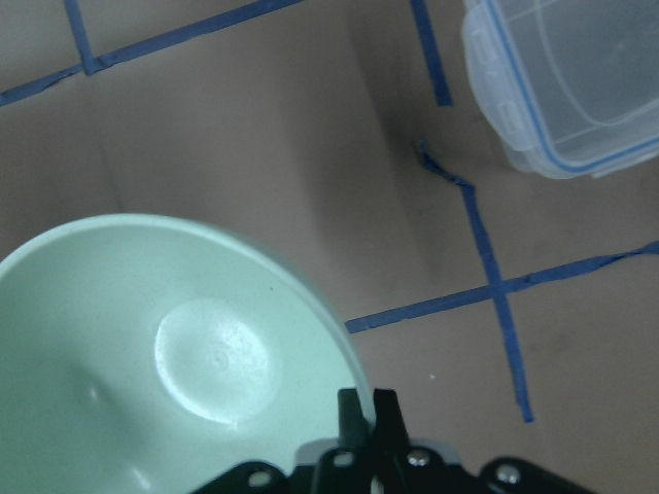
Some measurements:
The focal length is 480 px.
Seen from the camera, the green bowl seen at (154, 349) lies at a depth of 18.6 centimetres.
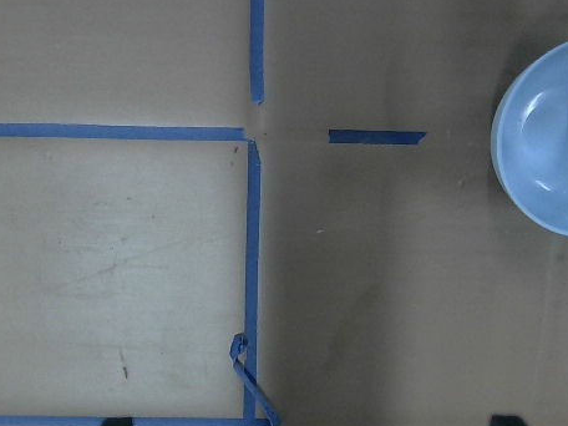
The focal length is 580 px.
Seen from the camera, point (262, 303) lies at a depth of 46.3 centimetres.
